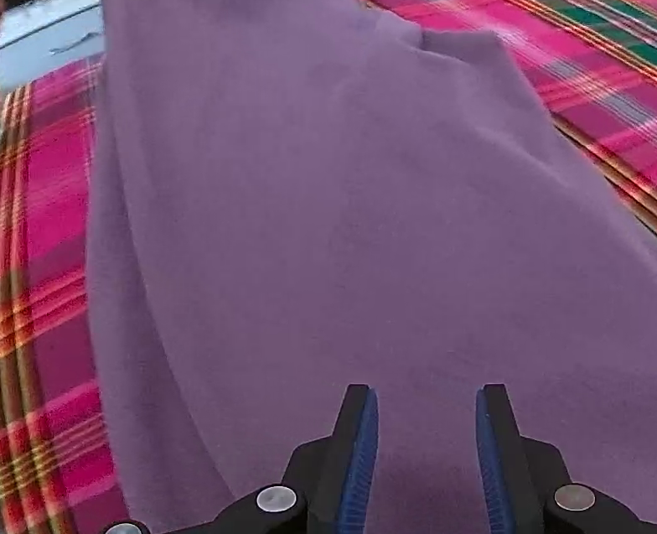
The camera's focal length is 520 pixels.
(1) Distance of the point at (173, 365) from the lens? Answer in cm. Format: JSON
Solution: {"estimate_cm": 16.6}
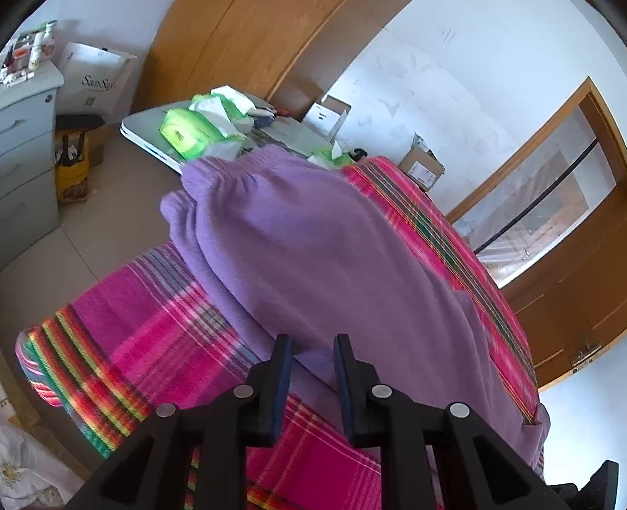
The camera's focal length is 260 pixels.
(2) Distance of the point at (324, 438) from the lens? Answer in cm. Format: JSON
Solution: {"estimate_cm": 11.4}
